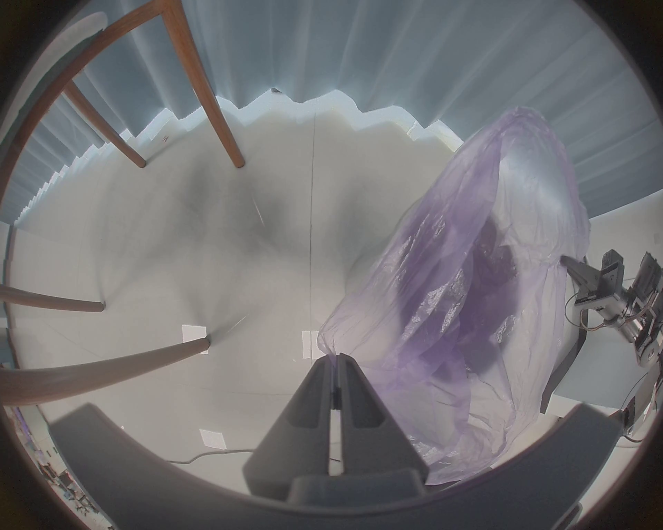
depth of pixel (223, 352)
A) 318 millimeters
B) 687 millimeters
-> A
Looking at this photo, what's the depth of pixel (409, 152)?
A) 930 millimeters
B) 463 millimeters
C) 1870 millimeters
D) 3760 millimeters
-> B
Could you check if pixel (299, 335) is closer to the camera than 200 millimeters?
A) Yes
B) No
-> B
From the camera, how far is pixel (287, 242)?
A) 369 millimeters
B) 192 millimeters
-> A
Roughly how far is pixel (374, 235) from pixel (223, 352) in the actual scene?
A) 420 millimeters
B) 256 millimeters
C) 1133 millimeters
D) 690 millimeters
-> A
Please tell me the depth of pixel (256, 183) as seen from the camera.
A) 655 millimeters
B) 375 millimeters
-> B
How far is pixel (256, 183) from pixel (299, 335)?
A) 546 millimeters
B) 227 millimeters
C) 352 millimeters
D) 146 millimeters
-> C
